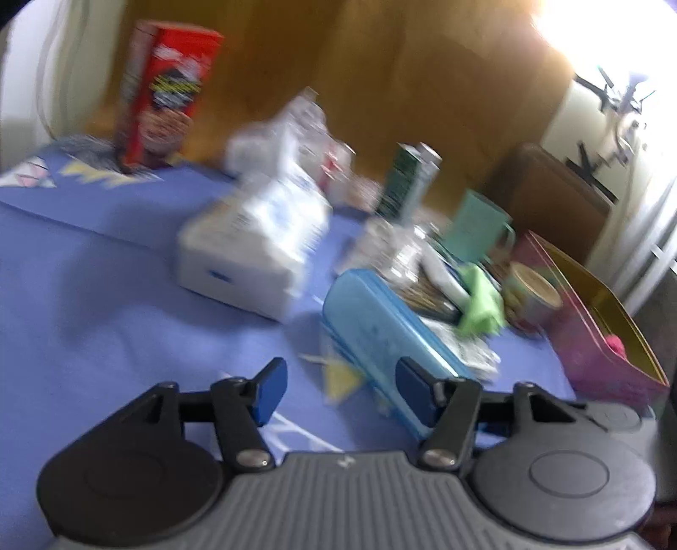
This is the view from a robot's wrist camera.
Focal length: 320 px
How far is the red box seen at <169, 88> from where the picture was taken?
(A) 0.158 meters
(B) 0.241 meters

B

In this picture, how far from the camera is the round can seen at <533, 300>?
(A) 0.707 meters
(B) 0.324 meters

B

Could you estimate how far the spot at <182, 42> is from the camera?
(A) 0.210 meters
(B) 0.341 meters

A

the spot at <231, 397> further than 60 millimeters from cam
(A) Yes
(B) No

A

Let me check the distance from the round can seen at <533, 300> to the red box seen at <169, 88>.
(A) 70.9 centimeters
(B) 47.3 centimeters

B

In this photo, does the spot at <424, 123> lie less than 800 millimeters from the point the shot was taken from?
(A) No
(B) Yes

B

